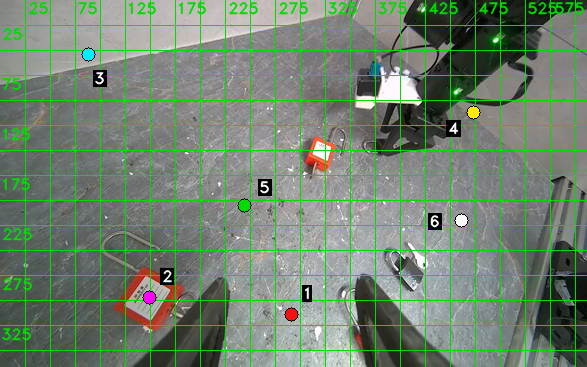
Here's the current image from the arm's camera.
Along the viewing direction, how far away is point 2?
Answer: about 8.1 in
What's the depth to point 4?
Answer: about 22.5 in
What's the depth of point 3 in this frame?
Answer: about 13.5 in
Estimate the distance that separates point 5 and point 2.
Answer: about 5.3 in
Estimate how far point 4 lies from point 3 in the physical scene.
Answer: about 34.5 in
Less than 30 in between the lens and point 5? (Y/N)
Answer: Y
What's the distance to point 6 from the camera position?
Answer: about 14.4 in
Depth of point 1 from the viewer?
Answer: about 9.5 in
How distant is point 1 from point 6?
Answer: about 13.2 in
